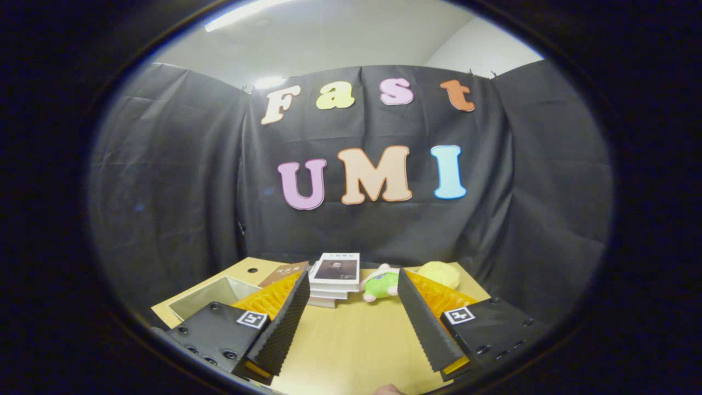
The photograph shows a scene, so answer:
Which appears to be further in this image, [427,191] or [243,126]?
[243,126]

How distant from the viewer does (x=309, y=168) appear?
965mm

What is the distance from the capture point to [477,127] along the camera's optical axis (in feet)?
2.451

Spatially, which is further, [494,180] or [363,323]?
[494,180]

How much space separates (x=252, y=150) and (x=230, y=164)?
0.189m

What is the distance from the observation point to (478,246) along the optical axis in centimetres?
78.9

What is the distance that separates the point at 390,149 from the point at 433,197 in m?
0.359

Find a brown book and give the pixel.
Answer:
(285, 272)

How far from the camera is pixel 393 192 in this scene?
89.7 centimetres

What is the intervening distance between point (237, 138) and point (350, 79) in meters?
0.882

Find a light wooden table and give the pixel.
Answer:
(351, 345)

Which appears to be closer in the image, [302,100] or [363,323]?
[363,323]

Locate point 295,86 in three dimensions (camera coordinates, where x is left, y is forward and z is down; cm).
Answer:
(41.3, 93.7, -93.9)

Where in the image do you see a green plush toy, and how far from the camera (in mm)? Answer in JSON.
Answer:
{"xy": [381, 284], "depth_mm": 520}

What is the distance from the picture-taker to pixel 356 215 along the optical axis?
0.951 meters

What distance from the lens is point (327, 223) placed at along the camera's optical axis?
3.229 ft

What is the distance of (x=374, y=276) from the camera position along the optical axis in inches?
22.00

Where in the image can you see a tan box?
(216,296)

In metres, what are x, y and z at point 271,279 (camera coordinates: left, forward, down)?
(0.336, 0.608, 0.345)

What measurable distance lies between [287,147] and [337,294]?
0.933m

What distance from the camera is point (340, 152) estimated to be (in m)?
0.924
